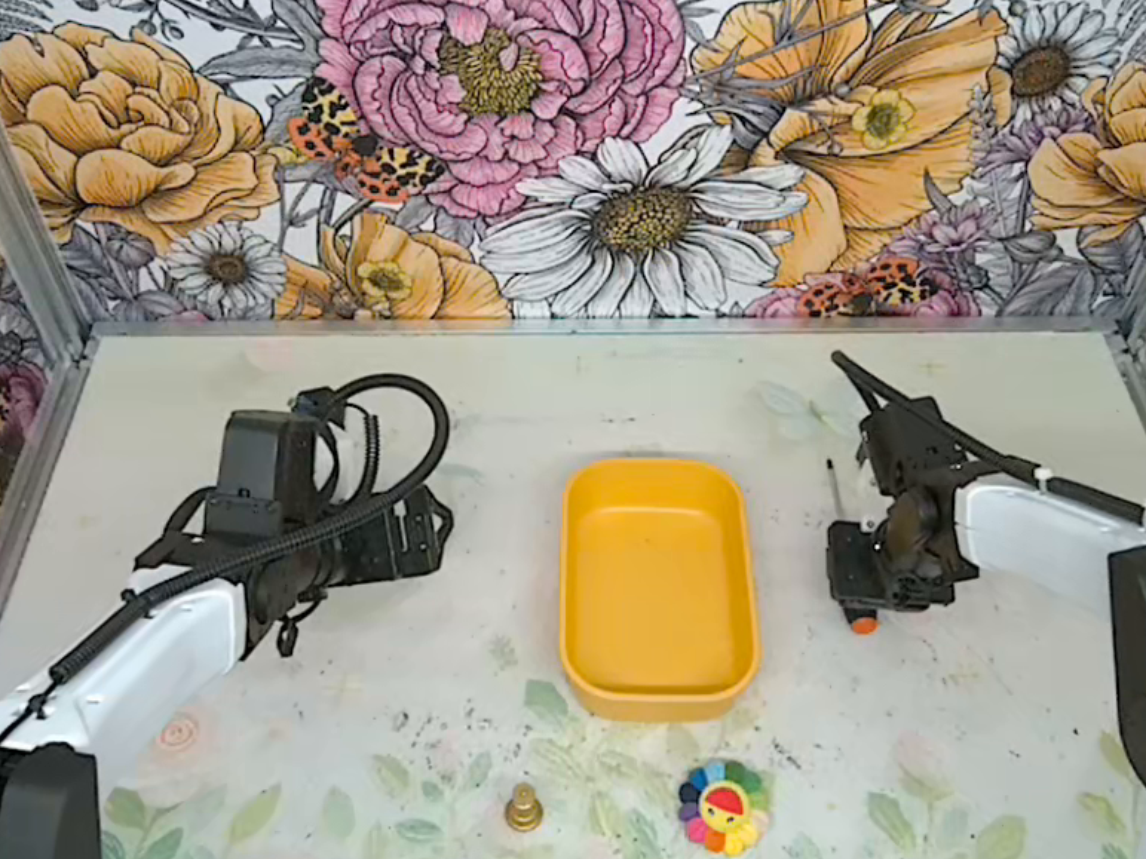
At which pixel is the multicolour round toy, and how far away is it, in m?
(723, 809), 0.885 m
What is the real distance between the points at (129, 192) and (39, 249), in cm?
11.6
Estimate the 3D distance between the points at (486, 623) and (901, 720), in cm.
36.5
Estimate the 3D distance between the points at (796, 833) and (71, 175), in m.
0.913
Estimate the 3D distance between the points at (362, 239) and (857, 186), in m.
0.514
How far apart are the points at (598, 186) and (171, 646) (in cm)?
70.9
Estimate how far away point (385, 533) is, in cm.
81.4
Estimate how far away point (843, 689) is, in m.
0.970
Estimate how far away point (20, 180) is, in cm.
111.9
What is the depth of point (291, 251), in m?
1.203
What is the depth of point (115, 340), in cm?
125.2
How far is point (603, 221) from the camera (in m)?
1.176
